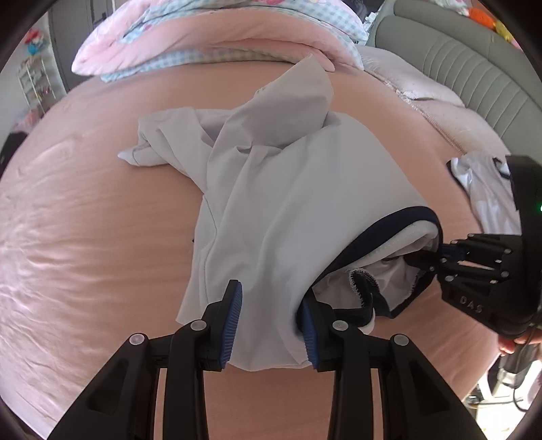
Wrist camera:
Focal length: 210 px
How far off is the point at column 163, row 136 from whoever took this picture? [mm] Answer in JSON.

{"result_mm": 224}

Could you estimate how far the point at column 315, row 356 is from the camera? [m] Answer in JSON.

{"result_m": 0.067}

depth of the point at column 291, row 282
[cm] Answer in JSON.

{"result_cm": 11.1}

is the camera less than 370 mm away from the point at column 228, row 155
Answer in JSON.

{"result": true}

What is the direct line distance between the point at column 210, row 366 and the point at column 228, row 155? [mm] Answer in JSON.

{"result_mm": 172}

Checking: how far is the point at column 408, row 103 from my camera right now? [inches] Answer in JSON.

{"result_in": 18.1}

